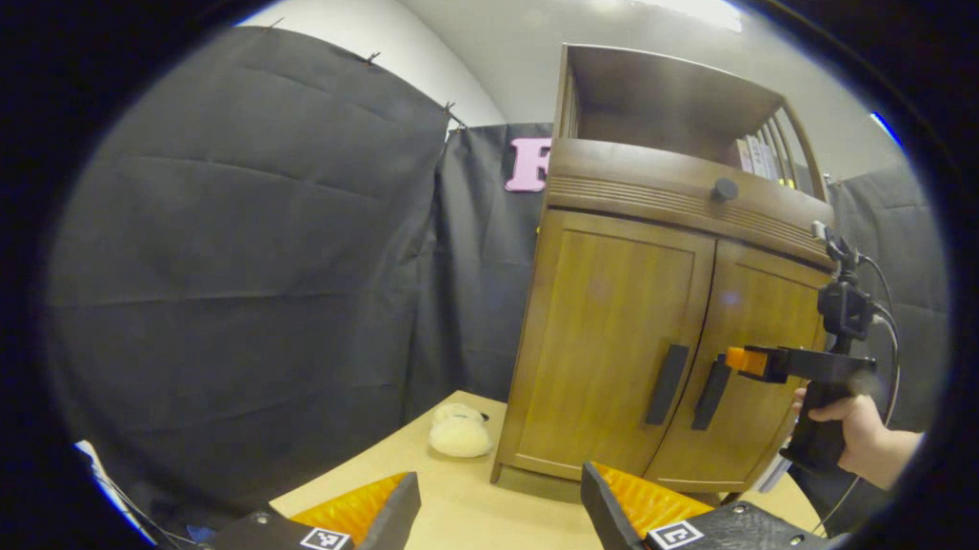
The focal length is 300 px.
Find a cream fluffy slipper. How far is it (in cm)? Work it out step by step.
Pixel: (461, 434)
Opposite edges: (429, 430), (488, 430)
Apparent size = 488 - 429 = 59 px
Physical size ≈ 13.2 cm
Distance from the camera = focal length * physical size / apparent size = 300 * 13.2 / 59 = 67.1 cm
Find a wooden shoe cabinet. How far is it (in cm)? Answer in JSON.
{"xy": [642, 175], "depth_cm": 36.8}
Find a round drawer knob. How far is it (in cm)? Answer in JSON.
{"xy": [724, 189], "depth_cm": 30.0}
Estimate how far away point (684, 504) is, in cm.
8.0
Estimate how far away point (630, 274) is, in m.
0.393
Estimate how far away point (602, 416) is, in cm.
43.4
